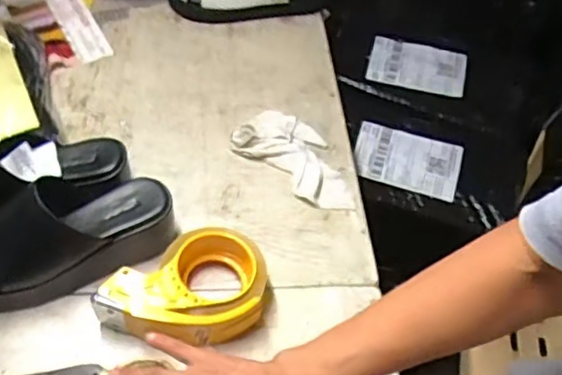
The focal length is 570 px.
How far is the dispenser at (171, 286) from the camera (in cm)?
56.8
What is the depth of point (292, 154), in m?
0.67
